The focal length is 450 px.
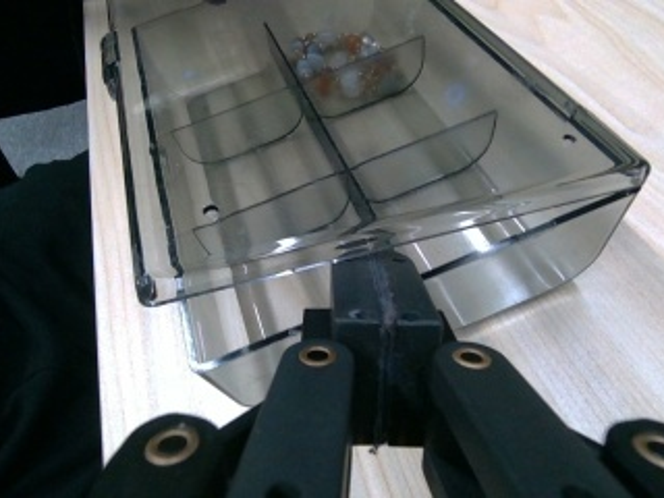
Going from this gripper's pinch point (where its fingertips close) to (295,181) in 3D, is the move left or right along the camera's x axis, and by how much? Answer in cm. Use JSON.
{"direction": "left", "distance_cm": 2.2}

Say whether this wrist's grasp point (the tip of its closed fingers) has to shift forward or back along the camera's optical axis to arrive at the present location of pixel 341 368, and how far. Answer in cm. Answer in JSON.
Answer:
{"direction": "back", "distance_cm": 4.5}

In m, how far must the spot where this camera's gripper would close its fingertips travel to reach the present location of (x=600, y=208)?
0.06

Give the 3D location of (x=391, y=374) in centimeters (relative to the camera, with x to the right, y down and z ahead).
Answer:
(1.0, 2.1, 7.7)

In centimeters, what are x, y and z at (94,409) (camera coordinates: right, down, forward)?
(-13.4, 9.1, 25.1)

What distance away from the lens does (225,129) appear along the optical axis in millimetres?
223

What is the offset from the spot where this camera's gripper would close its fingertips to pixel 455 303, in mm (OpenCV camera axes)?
(29, 9, 18)

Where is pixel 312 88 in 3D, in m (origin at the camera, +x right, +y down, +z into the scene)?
(-0.010, -0.080, 0.224)

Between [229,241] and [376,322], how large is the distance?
11.9cm

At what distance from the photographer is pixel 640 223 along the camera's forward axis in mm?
160

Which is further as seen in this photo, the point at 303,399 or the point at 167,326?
the point at 167,326

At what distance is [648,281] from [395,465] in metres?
0.10

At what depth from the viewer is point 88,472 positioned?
23.0 centimetres

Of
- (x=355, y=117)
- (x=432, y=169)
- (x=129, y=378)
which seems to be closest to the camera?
(x=129, y=378)

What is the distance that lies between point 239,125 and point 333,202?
7.3cm

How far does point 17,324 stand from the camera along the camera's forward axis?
261mm

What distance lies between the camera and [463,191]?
0.586 feet

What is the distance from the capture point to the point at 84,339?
0.883ft

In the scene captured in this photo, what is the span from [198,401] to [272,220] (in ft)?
0.25

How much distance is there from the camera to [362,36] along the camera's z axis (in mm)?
239

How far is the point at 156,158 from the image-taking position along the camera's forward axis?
0.505 feet

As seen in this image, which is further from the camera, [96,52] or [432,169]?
[96,52]

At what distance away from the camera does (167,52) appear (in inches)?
8.52

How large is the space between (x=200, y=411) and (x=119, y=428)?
28 mm

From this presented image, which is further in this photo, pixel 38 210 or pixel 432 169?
pixel 38 210

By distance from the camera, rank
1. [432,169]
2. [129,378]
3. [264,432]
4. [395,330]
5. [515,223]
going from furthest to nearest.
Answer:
[432,169] > [129,378] > [515,223] > [395,330] > [264,432]

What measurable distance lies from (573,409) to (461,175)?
95 millimetres
